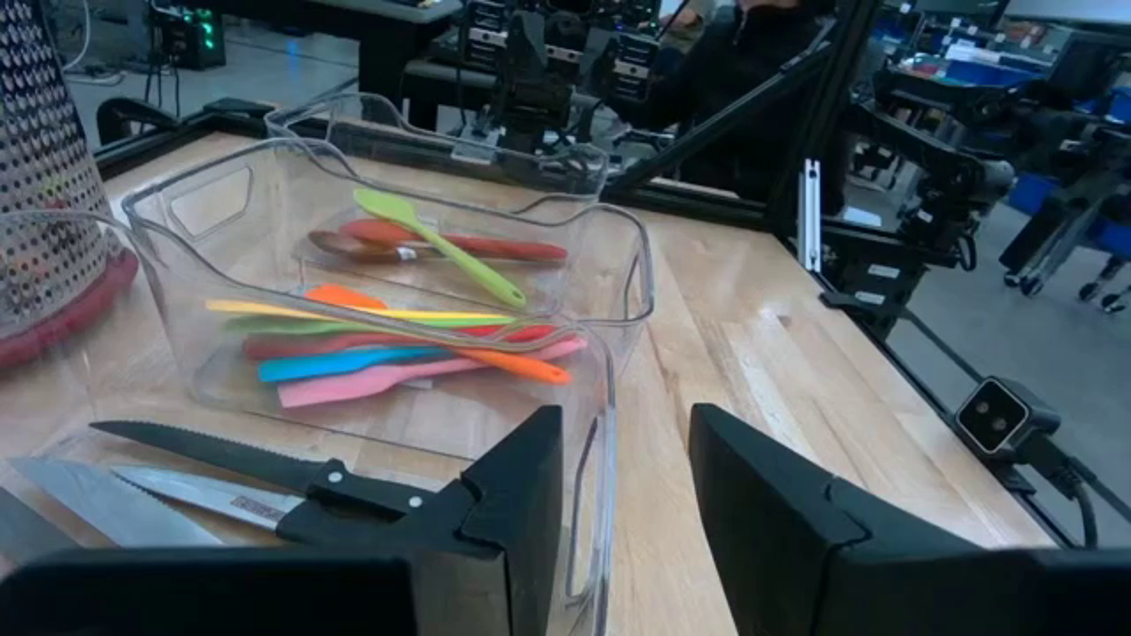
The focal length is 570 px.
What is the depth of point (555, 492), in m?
0.089
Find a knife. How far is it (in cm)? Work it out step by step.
Position in the image: (115, 506)
Edge pixels: (99, 530), (126, 485)
Size in pixels = √((126 − 99)² + (530 − 485)²) = 52 px
Physical size ≈ 2.0 cm
Distance = focal length × physical size ÷ size in pixels = 570 × 2.0 ÷ 52 = 21.9 cm
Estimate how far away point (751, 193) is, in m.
0.825
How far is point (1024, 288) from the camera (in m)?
3.672
